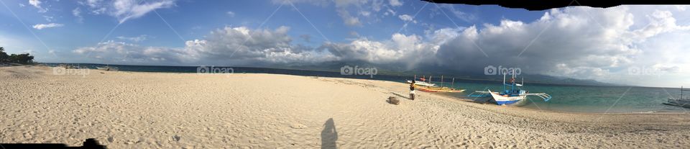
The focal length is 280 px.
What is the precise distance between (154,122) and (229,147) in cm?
468

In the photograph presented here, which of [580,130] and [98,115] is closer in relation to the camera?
[98,115]

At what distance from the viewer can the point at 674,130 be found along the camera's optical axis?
1408cm

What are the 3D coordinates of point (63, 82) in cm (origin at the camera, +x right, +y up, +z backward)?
(-2530, -71, -2530)

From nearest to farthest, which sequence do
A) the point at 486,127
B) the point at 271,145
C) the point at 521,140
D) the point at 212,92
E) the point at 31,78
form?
1. the point at 271,145
2. the point at 521,140
3. the point at 486,127
4. the point at 212,92
5. the point at 31,78

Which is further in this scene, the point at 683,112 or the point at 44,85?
the point at 683,112

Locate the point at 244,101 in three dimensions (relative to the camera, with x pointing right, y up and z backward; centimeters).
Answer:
(-678, -179, -1889)

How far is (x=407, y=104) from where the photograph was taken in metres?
21.6

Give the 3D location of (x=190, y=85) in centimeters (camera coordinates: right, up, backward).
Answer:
(-1518, -106, -2758)

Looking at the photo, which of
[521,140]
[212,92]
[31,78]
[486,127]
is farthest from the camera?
[31,78]

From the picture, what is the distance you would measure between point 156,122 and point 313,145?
6.98m

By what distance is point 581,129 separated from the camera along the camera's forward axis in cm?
1616

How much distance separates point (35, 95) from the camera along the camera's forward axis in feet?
55.5

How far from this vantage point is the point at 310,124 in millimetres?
12953

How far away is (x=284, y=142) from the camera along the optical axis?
10328 mm

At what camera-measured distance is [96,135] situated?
980 cm

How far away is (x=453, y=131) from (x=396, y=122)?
8.89 feet

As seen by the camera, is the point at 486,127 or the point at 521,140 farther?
the point at 486,127

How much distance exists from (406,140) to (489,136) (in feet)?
12.9

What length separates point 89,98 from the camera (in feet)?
54.6

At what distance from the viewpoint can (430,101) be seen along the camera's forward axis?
26.4 metres

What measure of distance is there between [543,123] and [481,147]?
1061 centimetres

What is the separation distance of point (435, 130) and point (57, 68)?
66379 mm
